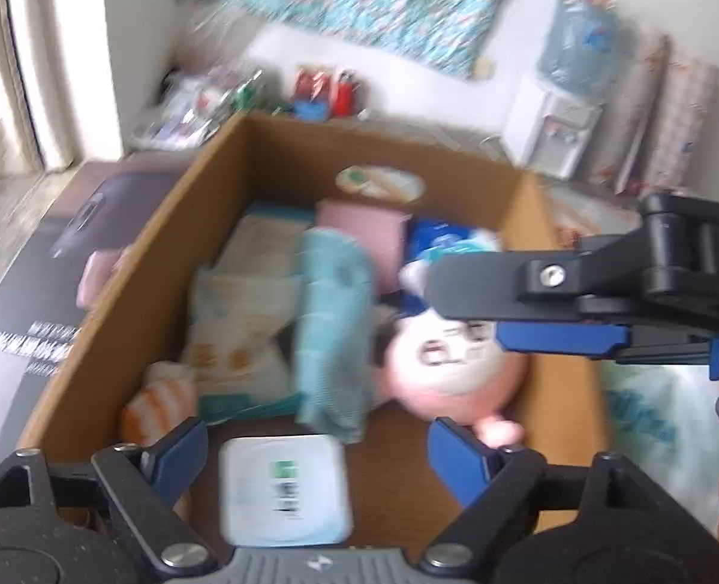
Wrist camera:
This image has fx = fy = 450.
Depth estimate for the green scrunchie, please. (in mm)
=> I don't see a green scrunchie.
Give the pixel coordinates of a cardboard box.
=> (98, 325)
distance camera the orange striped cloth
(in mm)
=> It's 236 millimeters away.
